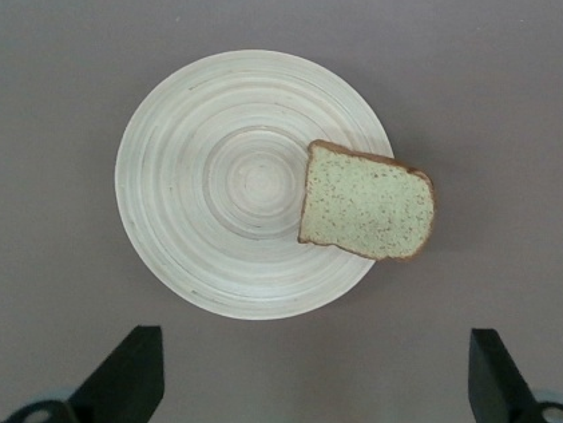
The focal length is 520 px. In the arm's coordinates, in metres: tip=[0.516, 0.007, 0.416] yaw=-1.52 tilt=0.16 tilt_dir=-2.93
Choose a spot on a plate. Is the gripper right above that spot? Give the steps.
Plate: at (207, 197)
Spot straight below the gripper: (332, 110)
Offset right in the picture ≈ -0.142 m
Offset up in the picture ≈ -0.097 m
Picture right, in the arm's axes = (cos(yaw), sin(yaw)) = (cos(-1.52), sin(-1.52)) = (0.051, -0.999)
Picture up, in the arm's axes = (-sin(yaw), cos(yaw)) = (0.999, 0.051)
Move = offset right * picture right + offset up * picture up = -0.142 * (0.051, -0.999) + (-0.097) * (0.999, 0.051) = (-0.104, 0.137) m
Target = tip + move = (0.516, 0.007) + (-0.104, 0.137) = (0.412, 0.144) m
Length of the move = sqrt((-0.104)^2 + 0.137^2) = 0.172 m
Lined up (within 0.02 m)? 0.172 >= 0.02, so no
